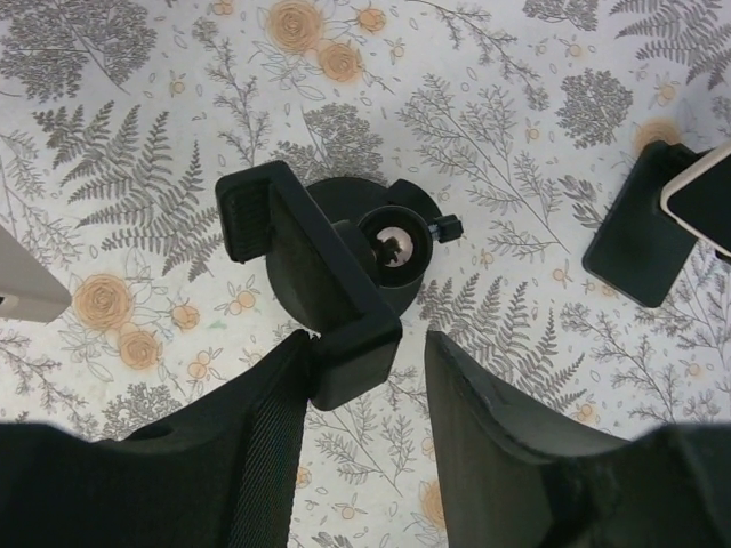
Measure the point at (105, 420) to the point at (547, 234), straight line. In centimetres, please. Digits only.
Answer: 35
The point at (85, 303) nearer to the lens than the point at (256, 413)? Yes or no?
Answer: No
In this image, is the point at (547, 234) over 80 centimeters away from the camera? Yes or no?
Answer: No
Where along the depth axis is the point at (484, 401), counting from the camera (centimetres)? Digits only.
Answer: 9
